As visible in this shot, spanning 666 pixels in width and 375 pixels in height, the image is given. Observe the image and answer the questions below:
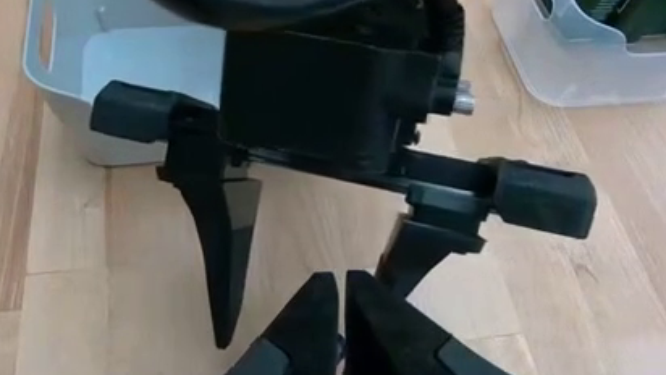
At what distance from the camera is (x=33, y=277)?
282 millimetres

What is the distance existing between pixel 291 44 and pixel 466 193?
9.5 centimetres

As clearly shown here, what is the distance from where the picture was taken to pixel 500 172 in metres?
0.18

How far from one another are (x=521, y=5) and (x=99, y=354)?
37.4cm

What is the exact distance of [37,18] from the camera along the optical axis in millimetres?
290

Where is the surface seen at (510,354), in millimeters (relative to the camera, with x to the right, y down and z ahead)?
(99, 94, 301)

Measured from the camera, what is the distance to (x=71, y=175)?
32.0cm

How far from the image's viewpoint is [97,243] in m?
0.30

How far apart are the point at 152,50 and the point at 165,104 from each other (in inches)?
8.58

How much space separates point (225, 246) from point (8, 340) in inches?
6.16

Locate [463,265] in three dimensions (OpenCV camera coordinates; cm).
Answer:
(7.9, 4.8, 32.7)

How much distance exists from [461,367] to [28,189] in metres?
0.32

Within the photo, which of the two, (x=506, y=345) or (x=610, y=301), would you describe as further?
(x=610, y=301)

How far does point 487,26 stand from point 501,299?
0.24m

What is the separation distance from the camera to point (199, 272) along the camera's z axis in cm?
29.9

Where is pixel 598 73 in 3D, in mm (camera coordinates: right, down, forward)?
(180, -77, 373)

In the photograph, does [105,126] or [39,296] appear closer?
[105,126]

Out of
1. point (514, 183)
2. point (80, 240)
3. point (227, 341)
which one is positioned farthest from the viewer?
point (80, 240)

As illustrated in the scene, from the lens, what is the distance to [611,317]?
0.32m

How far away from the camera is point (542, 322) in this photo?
1.031 ft

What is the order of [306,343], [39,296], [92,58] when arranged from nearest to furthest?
[306,343], [39,296], [92,58]

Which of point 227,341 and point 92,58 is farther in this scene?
point 92,58

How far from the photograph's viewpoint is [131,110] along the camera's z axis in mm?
187
